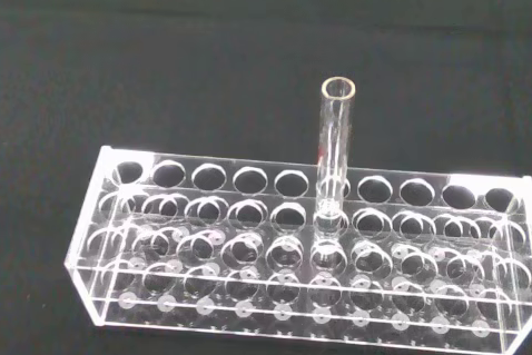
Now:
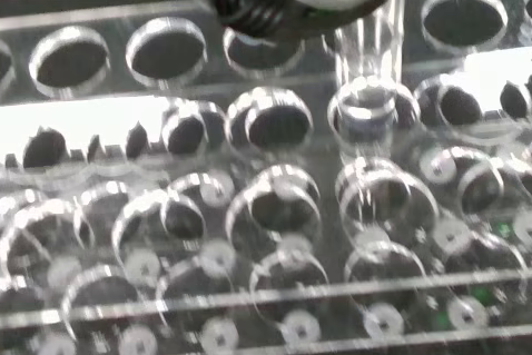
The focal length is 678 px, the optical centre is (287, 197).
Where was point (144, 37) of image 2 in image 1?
[242, 172]
